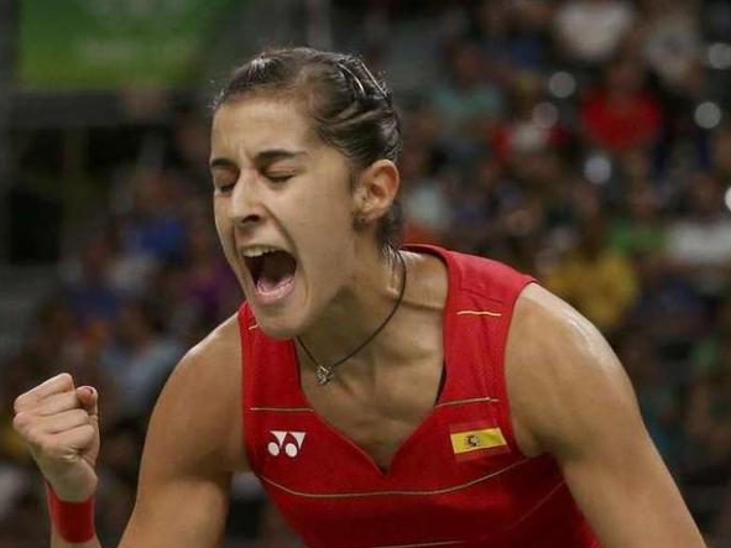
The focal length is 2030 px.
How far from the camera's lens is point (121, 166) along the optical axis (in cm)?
1359

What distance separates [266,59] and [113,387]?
675 centimetres

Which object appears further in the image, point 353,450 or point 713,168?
point 713,168

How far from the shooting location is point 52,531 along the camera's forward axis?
393 cm

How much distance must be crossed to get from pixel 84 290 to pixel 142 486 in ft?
24.4

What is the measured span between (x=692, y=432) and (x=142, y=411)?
2685mm

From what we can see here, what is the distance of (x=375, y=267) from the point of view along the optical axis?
155 inches

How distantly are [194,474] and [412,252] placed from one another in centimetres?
63

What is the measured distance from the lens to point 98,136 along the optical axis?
13666mm

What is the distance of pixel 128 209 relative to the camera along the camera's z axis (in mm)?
12292

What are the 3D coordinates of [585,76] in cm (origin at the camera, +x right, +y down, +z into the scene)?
(127, -114, 1172)

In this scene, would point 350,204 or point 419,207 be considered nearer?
point 350,204

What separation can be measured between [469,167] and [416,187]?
1.68 ft

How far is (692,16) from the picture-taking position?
38.7 feet

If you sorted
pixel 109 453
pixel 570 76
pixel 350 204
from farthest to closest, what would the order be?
pixel 570 76 → pixel 109 453 → pixel 350 204

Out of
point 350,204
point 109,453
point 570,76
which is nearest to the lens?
point 350,204

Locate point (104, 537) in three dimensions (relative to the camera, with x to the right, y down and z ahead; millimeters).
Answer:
(-1208, 1220, 9380)

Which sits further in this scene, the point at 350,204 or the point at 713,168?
the point at 713,168

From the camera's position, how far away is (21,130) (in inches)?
539

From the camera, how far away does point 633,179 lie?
1063 centimetres

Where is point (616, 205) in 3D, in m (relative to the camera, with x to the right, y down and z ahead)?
(1.32, -0.36, 10.72)

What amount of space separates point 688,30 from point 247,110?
8.32 metres

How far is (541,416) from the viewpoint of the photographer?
12.4 ft
